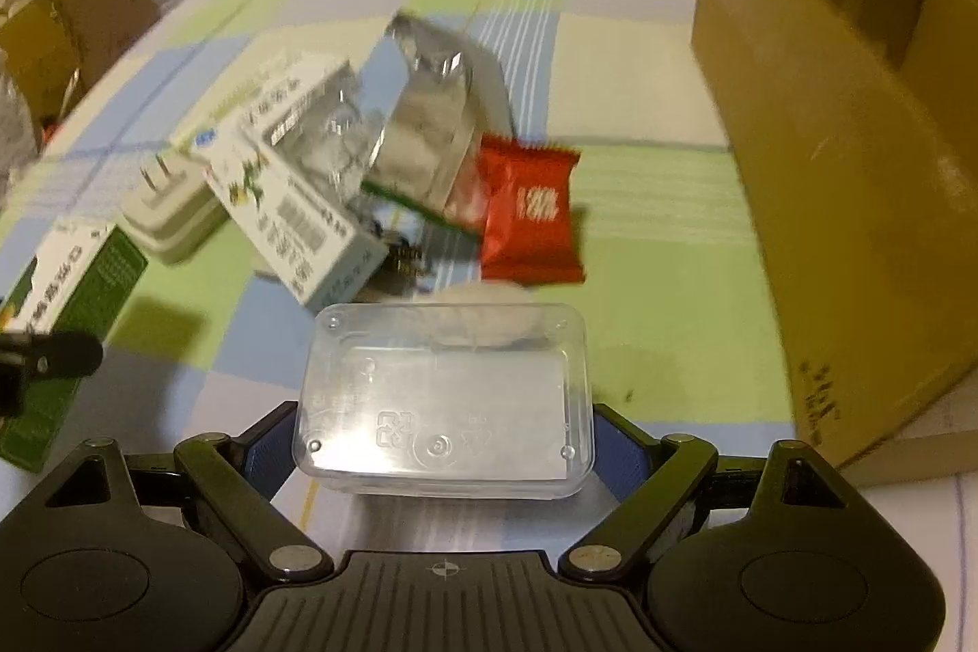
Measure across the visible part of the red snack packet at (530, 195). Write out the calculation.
Real span ≈ 6.2 cm
Endpoints: (530, 147), (532, 283)
Apparent span = √((532 - 530)² + (283 - 147)²) = 136 px
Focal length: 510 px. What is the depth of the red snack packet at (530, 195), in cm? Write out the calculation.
Distance from the camera = focal length × real span / apparent span = 510 × 6.2 / 136 = 23.2 cm
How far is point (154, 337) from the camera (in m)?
0.24
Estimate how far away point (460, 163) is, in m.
0.23
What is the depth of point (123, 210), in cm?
26.2
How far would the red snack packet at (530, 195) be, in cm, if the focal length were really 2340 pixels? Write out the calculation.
Distance from the camera = focal length × real span / apparent span = 2340 × 6.2 / 136 = 106.7 cm
